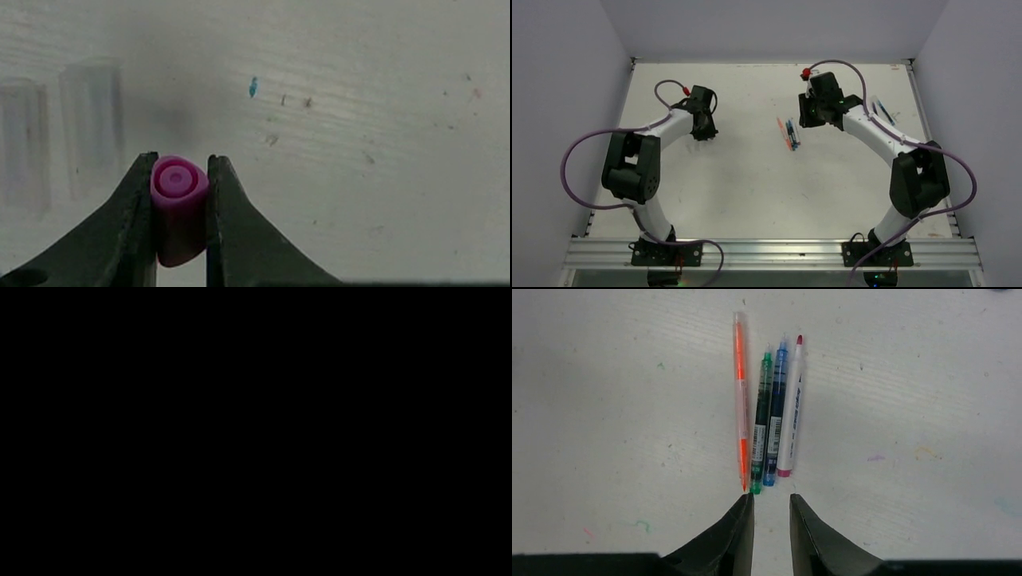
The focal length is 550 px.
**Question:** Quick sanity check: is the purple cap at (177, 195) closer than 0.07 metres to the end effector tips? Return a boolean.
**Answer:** True

